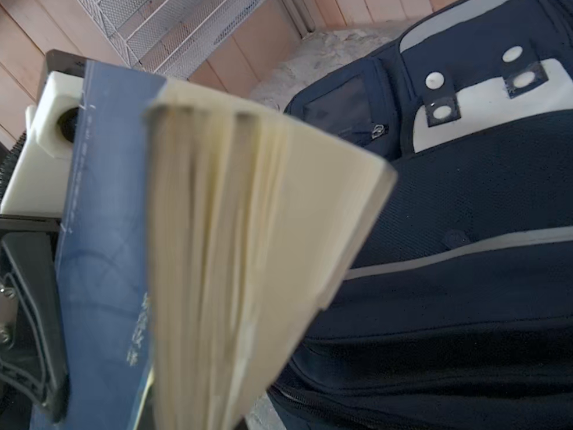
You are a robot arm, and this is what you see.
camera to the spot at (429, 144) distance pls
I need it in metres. 0.381 m
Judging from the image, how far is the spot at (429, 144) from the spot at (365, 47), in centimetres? 35.4 cm
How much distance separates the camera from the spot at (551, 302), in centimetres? 24.7 cm
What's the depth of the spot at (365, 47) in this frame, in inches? 26.5 in
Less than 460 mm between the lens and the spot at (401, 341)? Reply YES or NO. YES
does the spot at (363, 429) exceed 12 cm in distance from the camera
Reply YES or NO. YES
